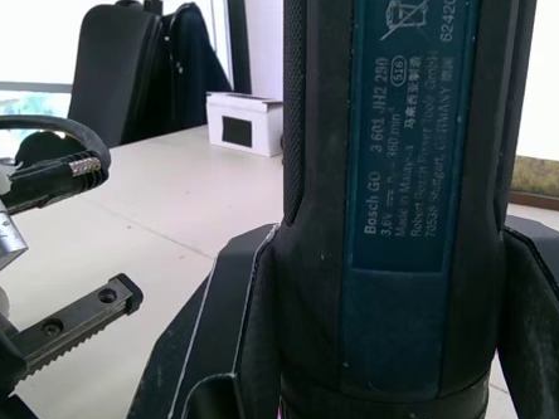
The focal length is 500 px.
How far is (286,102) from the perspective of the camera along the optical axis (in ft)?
0.233

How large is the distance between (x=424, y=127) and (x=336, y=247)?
0.021 meters

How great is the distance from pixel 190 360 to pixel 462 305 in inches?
1.54

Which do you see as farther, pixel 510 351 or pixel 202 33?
pixel 202 33

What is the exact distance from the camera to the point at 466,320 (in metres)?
0.072

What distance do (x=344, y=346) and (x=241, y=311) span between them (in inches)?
0.72

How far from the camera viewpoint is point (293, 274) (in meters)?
0.076

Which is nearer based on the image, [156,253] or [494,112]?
[494,112]

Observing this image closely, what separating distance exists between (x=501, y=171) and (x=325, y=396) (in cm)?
4.4

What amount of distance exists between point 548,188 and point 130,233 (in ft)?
1.375

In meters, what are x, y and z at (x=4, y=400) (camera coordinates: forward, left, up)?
(0.144, 0.077, -0.054)

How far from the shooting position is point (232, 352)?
0.061m

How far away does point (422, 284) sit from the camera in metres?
0.070

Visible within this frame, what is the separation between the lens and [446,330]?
0.234 ft

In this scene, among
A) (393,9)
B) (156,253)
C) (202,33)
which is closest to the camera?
(393,9)

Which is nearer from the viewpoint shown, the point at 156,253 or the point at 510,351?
the point at 510,351

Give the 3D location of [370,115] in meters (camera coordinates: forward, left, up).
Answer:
(0.064, -0.012, 0.012)

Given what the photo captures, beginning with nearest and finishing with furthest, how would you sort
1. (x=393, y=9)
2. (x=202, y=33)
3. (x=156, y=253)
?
(x=393, y=9), (x=156, y=253), (x=202, y=33)

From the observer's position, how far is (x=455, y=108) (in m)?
0.063

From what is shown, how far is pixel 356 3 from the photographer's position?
0.203ft

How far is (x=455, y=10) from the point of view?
0.061 meters

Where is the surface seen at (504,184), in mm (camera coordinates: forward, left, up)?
(68, -32, 4)
